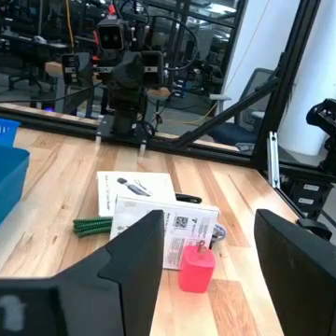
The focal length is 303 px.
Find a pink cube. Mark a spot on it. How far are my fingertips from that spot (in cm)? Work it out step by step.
Where the fingertips would meet: pixel (212, 224), depth ≈ 11.0 cm
Pink cube: pixel (197, 266), depth ≈ 31.9 cm
Ahead = object depth - fingertip depth = 31.9 - 11.0 = 20.9 cm
Right of the fingertips ≈ 0.3 cm
Down from the fingertips ≈ 8.2 cm
Straight-line distance = √(ahead² + right² + down²) = √(20.9² + 0.3² + 8.2²) = 22.5 cm
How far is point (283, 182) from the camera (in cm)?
85.8
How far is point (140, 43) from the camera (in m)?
0.597
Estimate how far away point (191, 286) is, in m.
0.328
